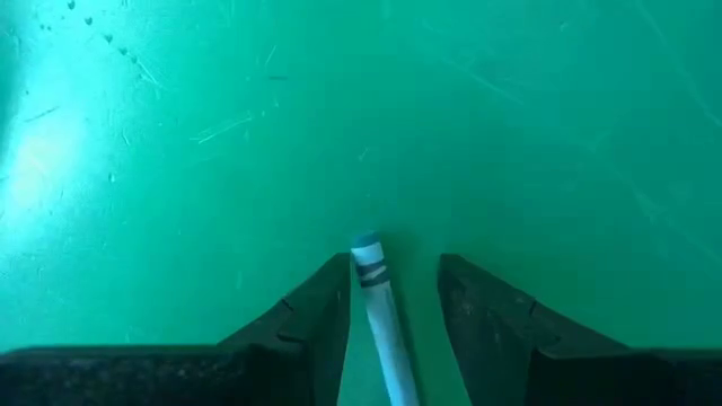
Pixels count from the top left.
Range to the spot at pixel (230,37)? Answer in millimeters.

105 mm

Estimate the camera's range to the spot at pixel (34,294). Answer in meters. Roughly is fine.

0.14 m

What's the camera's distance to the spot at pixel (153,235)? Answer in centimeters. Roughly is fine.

12 cm

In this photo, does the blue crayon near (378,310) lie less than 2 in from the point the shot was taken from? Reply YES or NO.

NO

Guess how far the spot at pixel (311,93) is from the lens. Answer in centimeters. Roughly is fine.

10 cm

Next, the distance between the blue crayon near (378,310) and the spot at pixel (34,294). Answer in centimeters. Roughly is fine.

13 cm

